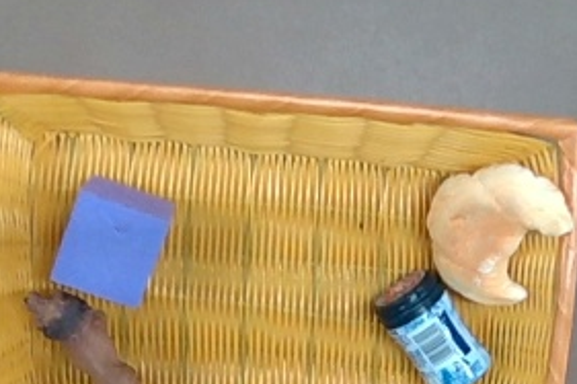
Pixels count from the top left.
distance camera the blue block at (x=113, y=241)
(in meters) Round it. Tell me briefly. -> About 0.49 metres from the camera.
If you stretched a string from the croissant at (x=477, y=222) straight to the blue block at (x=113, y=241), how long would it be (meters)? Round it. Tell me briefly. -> Approximately 0.23 metres.
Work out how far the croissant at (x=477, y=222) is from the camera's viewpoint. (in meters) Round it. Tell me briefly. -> About 0.50 metres from the camera.
